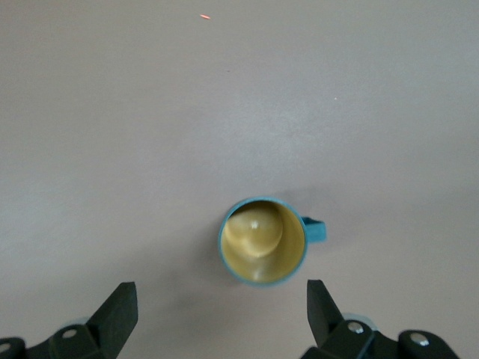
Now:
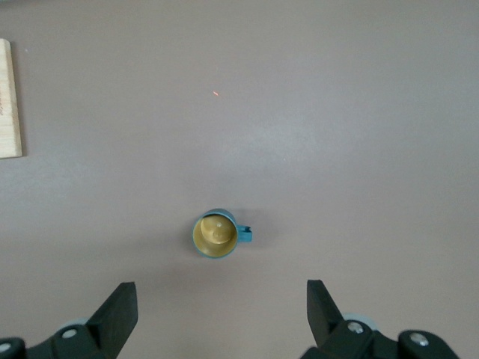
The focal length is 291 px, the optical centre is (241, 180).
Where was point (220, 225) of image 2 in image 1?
[256, 225]
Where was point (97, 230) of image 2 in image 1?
[58, 277]
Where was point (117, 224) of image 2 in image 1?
[88, 260]
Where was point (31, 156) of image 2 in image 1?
out of view
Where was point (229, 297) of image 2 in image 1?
[295, 338]
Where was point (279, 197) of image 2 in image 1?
[340, 159]
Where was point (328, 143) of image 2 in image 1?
[396, 59]
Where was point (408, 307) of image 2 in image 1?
out of view
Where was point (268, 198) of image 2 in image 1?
[323, 165]
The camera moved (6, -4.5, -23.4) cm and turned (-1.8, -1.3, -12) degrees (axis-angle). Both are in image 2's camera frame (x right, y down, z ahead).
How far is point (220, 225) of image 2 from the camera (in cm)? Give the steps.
Same point in image 1: (256, 225)
Lens distortion: small
Corrected for the turn = (256, 225) rotated by (1.8, 1.3, 12) degrees = (254, 219)
Shift in x = 254 - 220 = 34 px
Pixels from centre = 254 - 241 = 13 px
Depth = (focal length · move right - pixels from centre · move ahead) / shift = (291 · 6 - 13 · (-23.4)) / 34 = (1746 - (-304.2)) / 34 = 2050.2 / 34 = 60.3 cm
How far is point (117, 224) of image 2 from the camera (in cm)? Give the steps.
Same point in image 1: (88, 260)
Lens distortion: small
Corrected for the turn = (88, 260) rotated by (1.8, 1.3, 12) degrees = (85, 217)
Shift in x = 85 - 117 = -32 px
Pixels from centre = 85 - 241 = -156 px
Depth = (focal length · move right - pixels from centre · move ahead) / shift = (291 · 6 - (-156) · (-23.4)) / (-32) = (1746 - 3650.4) / (-32) = -1904.4 / (-32) = 59.5 cm
